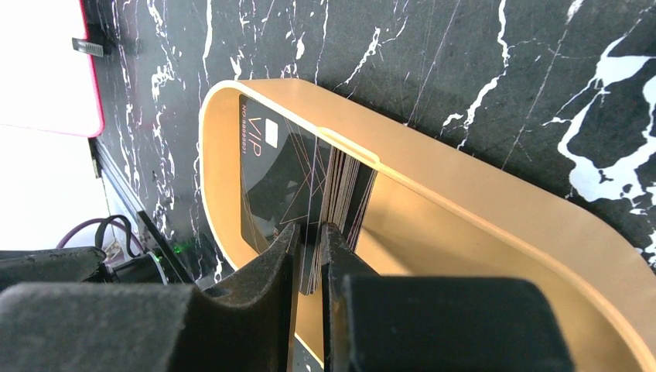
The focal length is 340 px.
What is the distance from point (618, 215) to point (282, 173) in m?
0.114

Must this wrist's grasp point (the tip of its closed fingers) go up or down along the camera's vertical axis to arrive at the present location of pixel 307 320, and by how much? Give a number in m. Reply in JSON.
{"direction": "down", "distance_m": 0.044}

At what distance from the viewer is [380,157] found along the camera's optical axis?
95 mm

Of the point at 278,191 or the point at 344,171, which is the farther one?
the point at 278,191

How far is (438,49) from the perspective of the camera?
4.58 inches

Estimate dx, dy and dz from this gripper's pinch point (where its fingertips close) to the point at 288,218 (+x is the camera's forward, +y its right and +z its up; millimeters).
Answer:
(2, -10, 5)

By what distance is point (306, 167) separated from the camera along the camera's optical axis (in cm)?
13.1

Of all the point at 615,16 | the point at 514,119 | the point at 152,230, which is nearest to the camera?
the point at 615,16

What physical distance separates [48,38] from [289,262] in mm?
431

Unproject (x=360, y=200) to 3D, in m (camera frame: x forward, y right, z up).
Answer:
(0.141, 0.013, -0.005)

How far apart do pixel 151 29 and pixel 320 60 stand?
0.697ft

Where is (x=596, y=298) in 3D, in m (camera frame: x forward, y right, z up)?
(0.065, 0.053, -0.021)

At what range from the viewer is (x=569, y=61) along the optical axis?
0.092 metres

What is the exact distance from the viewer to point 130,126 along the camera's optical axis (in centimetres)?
41.0

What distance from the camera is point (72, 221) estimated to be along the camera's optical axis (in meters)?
0.653

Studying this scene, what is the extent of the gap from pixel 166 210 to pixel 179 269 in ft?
0.262

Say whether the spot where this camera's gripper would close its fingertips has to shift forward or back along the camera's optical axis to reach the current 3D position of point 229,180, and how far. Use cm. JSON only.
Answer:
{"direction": "forward", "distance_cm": 3.2}

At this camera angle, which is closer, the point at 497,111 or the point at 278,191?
the point at 497,111

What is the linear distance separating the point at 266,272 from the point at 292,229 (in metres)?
0.044

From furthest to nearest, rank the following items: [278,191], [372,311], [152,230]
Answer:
[152,230] → [278,191] → [372,311]

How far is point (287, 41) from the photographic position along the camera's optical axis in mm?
169

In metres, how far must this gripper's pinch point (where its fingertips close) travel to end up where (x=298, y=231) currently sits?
0.019

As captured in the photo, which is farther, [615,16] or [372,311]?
[615,16]

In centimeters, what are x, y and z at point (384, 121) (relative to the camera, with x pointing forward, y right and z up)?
(12.5, 2.1, 2.5)

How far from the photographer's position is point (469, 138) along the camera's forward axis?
0.117 meters

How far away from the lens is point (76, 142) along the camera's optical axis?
0.579 metres

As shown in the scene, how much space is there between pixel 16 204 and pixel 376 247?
68.8cm
